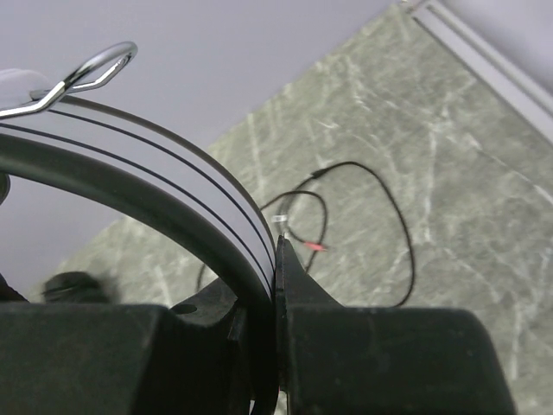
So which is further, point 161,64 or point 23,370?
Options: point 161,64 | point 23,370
point 161,64
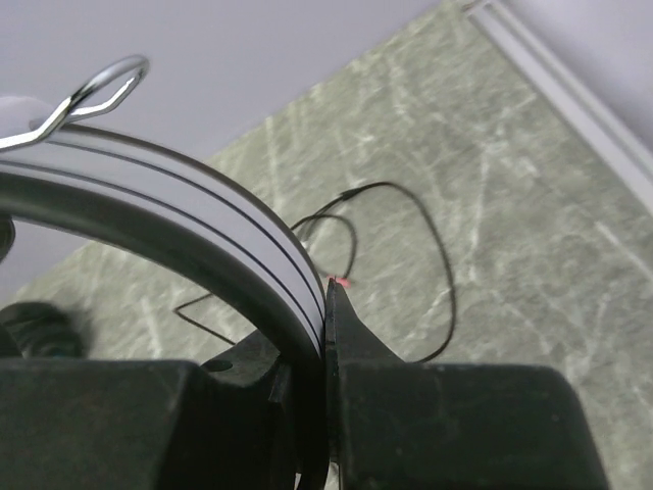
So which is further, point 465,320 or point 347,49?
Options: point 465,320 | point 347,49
point 347,49
